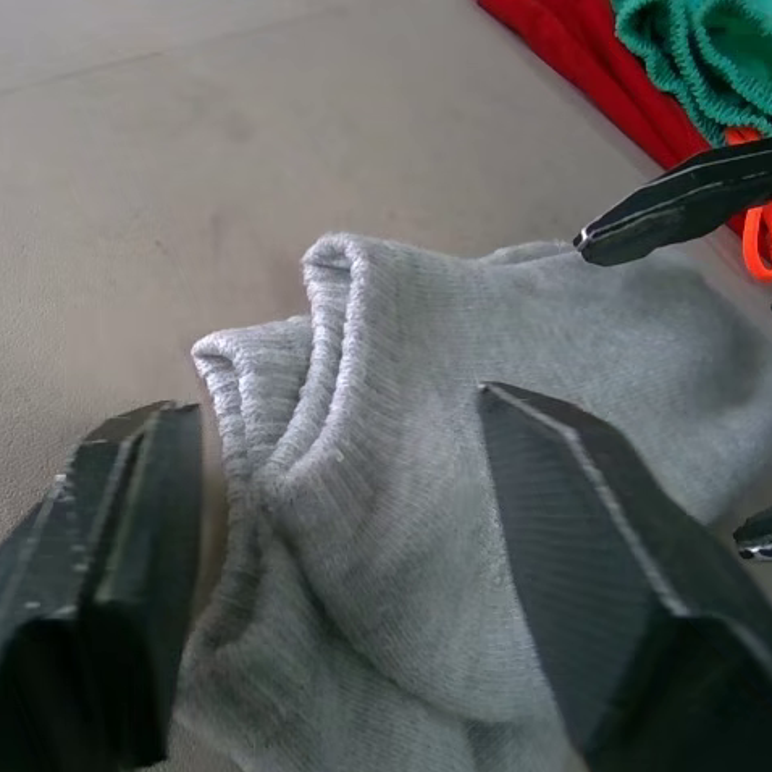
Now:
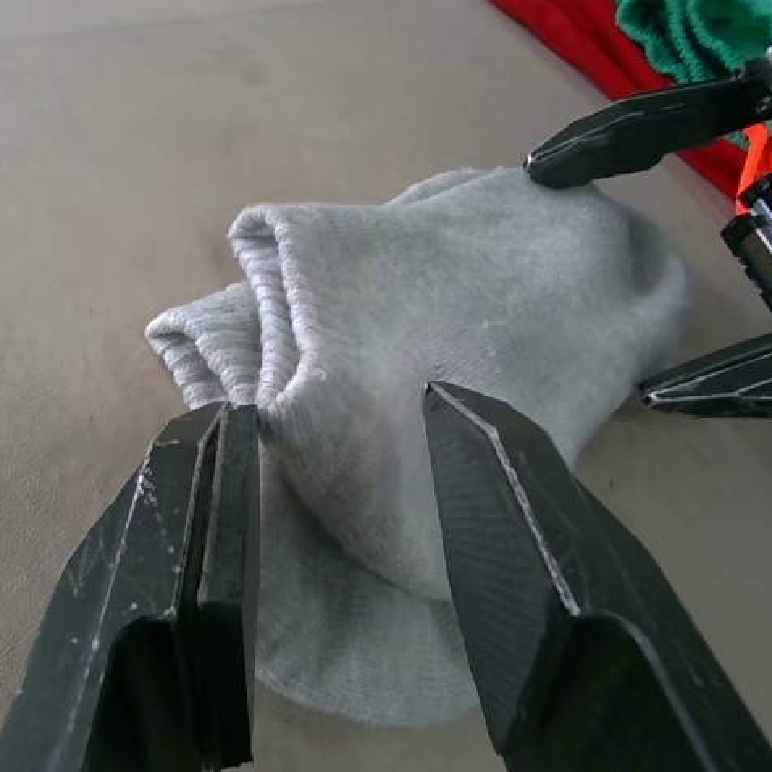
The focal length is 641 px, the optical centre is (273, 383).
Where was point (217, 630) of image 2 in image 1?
on the gripper
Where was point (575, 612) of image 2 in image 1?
on the gripper
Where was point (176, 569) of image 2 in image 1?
on the gripper
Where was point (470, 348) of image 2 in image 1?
hidden
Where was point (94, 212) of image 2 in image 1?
[49, 338]
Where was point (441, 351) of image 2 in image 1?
hidden
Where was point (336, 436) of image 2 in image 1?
moved
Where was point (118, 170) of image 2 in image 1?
[75, 267]
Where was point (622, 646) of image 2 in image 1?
on the gripper
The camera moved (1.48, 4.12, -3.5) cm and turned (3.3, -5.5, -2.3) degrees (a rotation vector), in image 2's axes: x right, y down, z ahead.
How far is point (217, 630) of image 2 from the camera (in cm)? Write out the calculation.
Same point in image 1: it moves with the camera, so can't triangulate
Estimated depth ≈ 6.0 cm
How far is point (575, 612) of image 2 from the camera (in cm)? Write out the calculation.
Same point in image 1: it moves with the camera, so can't triangulate
Estimated depth ≈ 5.7 cm
